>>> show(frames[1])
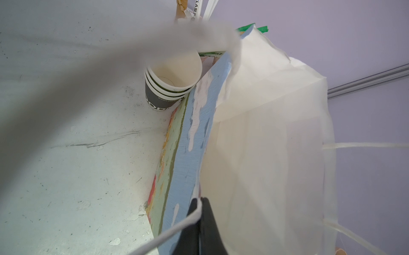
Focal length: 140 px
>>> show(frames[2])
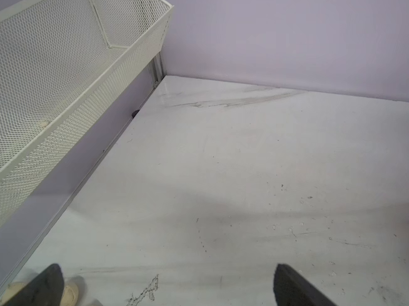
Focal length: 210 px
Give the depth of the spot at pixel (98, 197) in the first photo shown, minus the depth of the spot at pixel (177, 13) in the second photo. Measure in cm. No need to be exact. -19
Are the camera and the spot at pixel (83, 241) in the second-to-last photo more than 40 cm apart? no
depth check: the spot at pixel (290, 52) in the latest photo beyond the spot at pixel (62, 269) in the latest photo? yes
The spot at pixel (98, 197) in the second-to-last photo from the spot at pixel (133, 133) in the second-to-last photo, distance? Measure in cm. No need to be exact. 12
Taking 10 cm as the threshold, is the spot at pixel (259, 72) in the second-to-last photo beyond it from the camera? yes
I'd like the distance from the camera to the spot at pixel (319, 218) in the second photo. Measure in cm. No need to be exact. 29
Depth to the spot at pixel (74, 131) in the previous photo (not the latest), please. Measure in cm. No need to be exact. 26
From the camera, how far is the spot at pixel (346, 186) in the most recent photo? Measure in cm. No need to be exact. 32
